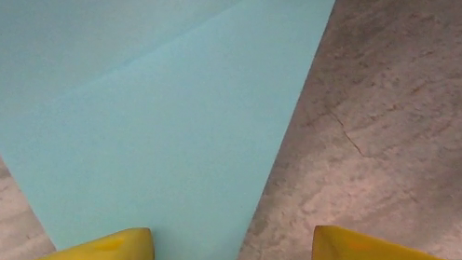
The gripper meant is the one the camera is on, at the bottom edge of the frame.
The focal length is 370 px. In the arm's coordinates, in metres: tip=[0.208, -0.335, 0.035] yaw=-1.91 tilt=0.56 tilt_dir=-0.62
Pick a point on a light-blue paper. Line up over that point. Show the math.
Light-blue paper: at (156, 119)
Where the gripper would land: (230, 246)
Gap right in the picture ≈ -0.019 m
Gap up in the picture ≈ 0.033 m
Picture right, in the arm's axes = (cos(yaw), sin(yaw)) = (cos(-1.91), sin(-1.91)) = (-0.333, -0.943)
Picture up, in the arm's axes = (-sin(yaw), cos(yaw)) = (0.943, -0.333)
Move = gap right · picture right + gap up · picture up = -0.019 · (-0.333, -0.943) + 0.033 · (0.943, -0.333) = (0.037, 0.007) m
Goal = tip + move = (0.208, -0.335) + (0.037, 0.007) = (0.245, -0.328) m
Distance to move = √(0.037² + 0.007²) = 0.038 m
Lined up to begin with (within 0.02 m)? 0.038 ≥ 0.02, so no
